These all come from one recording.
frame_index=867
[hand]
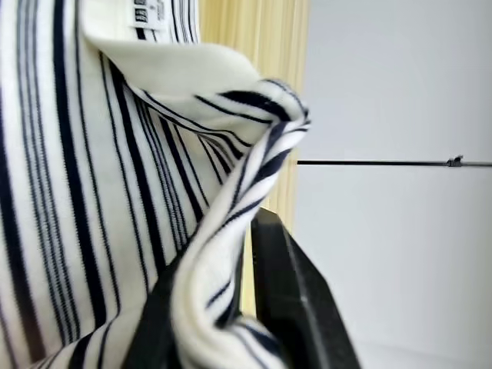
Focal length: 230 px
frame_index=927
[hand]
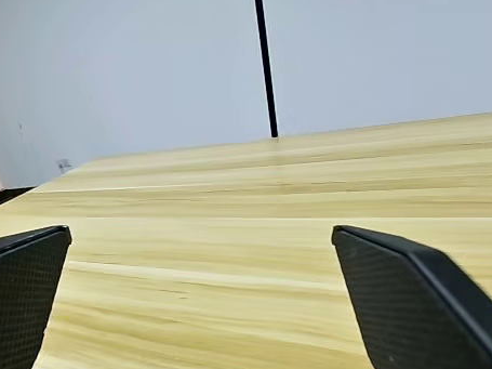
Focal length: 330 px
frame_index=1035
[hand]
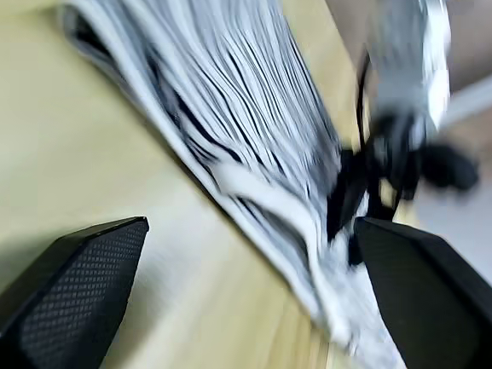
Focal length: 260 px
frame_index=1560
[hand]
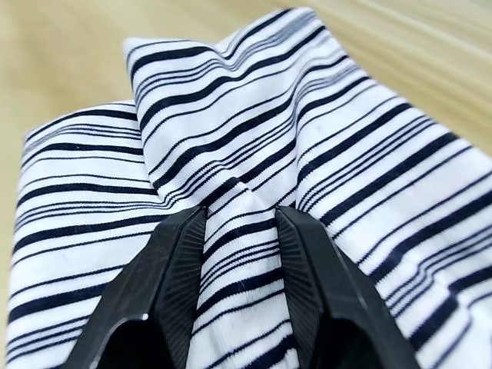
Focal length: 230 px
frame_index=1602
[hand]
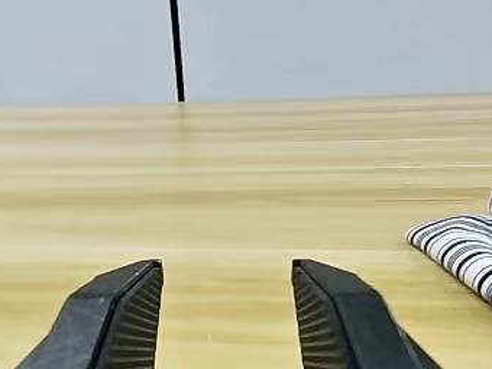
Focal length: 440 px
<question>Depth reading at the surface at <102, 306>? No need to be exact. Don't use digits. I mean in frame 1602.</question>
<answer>seven centimetres</answer>
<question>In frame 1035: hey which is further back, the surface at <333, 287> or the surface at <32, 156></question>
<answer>the surface at <333, 287></answer>
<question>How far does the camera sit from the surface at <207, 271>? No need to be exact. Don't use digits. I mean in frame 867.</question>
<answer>six centimetres</answer>
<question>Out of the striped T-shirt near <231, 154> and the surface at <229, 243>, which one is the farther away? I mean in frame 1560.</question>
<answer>the striped T-shirt near <231, 154></answer>
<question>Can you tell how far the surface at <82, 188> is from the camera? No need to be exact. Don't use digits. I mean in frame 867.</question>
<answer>ten centimetres</answer>
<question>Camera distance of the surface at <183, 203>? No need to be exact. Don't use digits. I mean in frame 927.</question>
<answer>fifty-three centimetres</answer>
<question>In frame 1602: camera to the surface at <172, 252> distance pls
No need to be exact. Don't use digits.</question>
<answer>twenty-nine centimetres</answer>
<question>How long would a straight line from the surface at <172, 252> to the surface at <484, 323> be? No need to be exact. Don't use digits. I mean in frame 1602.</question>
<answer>eighteen centimetres</answer>
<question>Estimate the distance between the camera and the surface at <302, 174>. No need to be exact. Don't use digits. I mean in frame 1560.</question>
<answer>ten centimetres</answer>
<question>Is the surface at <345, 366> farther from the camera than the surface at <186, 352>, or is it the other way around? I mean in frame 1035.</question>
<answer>the surface at <345, 366></answer>
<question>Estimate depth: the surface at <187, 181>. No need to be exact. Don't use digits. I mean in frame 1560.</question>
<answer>eleven centimetres</answer>
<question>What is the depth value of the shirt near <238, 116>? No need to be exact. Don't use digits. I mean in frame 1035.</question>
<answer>eighteen centimetres</answer>
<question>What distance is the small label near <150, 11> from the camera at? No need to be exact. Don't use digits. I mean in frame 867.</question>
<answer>twelve centimetres</answer>
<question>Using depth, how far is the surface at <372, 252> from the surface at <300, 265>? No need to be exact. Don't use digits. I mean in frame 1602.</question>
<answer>twenty centimetres</answer>
